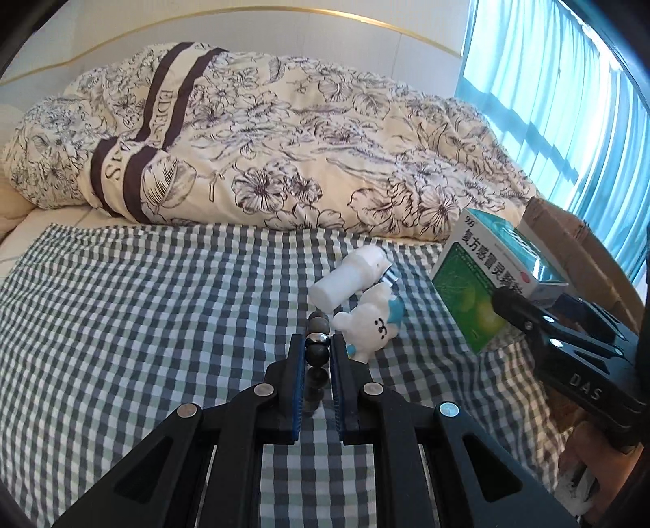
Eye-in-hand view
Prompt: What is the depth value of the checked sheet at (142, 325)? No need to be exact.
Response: Depth: 20 cm.

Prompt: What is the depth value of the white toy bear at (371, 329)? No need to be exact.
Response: Depth: 20 cm.

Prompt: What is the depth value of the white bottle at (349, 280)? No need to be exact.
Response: Depth: 25 cm.

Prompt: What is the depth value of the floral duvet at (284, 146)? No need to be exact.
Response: Depth: 37 cm.

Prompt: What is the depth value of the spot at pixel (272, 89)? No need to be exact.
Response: Depth: 47 cm.

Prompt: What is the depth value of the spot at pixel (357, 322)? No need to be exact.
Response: Depth: 20 cm.

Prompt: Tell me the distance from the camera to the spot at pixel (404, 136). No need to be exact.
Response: It's about 45 cm away.

